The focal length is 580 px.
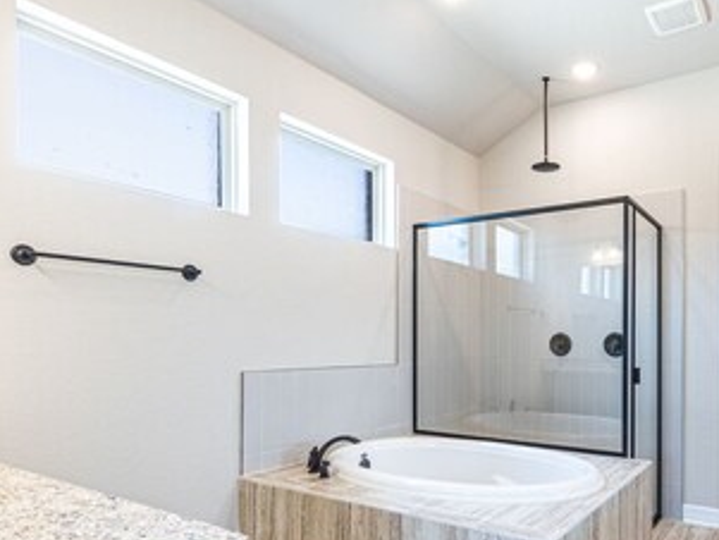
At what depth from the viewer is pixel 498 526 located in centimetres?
170

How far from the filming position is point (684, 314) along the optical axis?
120 inches

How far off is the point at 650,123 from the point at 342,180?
1.87 metres

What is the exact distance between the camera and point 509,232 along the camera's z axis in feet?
11.0

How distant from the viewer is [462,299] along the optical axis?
11.5 ft

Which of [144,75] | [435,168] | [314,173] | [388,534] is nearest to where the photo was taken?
[388,534]

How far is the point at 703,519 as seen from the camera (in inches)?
110

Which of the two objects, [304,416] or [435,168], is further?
[435,168]

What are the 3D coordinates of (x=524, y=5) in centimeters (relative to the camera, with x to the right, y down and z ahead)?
(83, -124, 284)

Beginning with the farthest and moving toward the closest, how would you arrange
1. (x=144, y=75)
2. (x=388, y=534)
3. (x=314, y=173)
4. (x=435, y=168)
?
(x=435, y=168) → (x=314, y=173) → (x=144, y=75) → (x=388, y=534)

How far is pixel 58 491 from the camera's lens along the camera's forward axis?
1.24m

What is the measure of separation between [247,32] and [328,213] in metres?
0.89

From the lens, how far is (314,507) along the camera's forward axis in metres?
2.24

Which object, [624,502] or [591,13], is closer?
[624,502]

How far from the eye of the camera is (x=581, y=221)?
10.1ft

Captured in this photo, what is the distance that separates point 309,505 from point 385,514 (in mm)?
409

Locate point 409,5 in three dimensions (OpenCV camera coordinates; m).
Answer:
(0.29, -1.23, 2.97)

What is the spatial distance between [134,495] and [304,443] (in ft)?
2.57

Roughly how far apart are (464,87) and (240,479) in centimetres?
247

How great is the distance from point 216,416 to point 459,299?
5.24ft

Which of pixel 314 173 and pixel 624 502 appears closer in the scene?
pixel 624 502

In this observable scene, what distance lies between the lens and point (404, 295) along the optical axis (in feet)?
11.5

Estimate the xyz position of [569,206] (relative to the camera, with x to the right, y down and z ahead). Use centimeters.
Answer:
(119, -35, 310)
